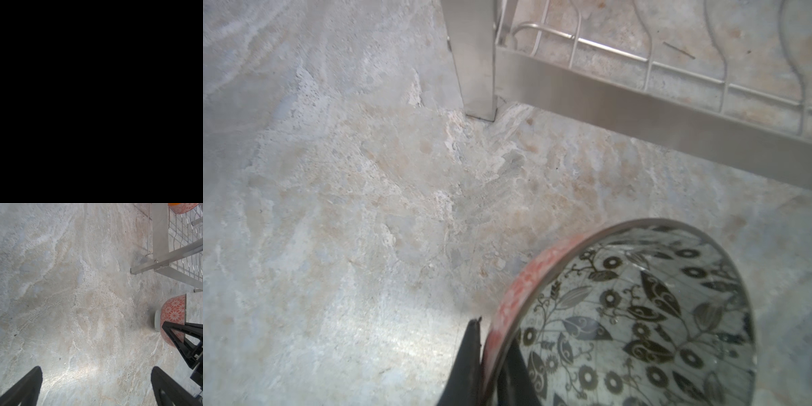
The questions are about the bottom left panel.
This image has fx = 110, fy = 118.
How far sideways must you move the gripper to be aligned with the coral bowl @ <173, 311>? Probably 0.150 meters to the right.
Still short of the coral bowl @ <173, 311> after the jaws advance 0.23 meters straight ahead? Nope.
